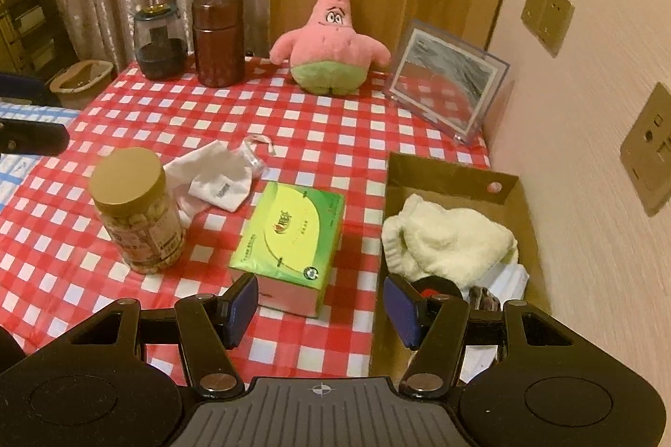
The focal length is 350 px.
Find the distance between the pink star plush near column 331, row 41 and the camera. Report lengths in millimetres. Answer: 611
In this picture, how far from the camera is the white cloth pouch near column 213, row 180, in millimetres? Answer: 487
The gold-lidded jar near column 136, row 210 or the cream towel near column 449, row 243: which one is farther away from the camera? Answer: cream towel
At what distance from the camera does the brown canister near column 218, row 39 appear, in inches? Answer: 24.9
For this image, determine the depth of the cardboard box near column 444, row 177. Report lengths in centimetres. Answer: 50.6
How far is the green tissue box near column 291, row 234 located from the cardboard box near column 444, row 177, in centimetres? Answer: 26.9
